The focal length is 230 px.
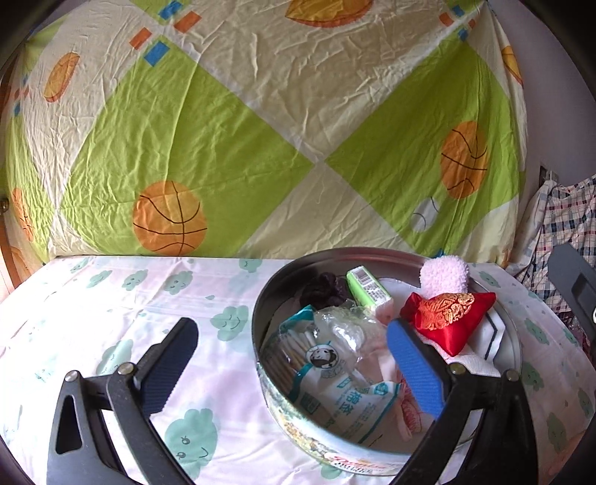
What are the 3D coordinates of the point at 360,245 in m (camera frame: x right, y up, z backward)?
(0.126, 0.018, -0.404)

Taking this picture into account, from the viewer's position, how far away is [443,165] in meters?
0.325

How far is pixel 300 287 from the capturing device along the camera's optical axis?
28.5cm

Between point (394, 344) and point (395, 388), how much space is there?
0.054 m

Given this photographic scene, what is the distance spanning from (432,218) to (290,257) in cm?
28.4

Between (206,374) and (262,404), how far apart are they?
63mm

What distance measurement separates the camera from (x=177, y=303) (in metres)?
0.284

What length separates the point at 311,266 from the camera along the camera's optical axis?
0.932 feet

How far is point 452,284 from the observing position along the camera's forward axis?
21.9 centimetres

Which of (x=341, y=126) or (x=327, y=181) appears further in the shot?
(x=327, y=181)

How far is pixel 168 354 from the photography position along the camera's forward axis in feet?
0.247

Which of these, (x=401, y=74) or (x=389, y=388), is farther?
(x=401, y=74)

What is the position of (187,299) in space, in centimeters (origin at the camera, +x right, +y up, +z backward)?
(-14.7, -6.2, -29.5)

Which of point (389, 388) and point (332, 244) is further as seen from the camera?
point (332, 244)

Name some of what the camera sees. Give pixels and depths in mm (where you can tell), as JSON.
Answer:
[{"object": "crinkled clear plastic bag", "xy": [343, 328]}, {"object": "red satin pouch", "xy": [447, 317], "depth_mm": 164}, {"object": "green-and-white packet", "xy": [367, 291], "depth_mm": 228}, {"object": "fluffy pink ball", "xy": [443, 274], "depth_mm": 234}, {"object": "round tin", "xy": [260, 337]}, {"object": "tabletop", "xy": [111, 298], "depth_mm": 274}]

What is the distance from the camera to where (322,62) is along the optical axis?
0.789 feet

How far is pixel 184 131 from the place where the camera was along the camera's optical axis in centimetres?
27.4

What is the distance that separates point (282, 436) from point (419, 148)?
0.442 metres
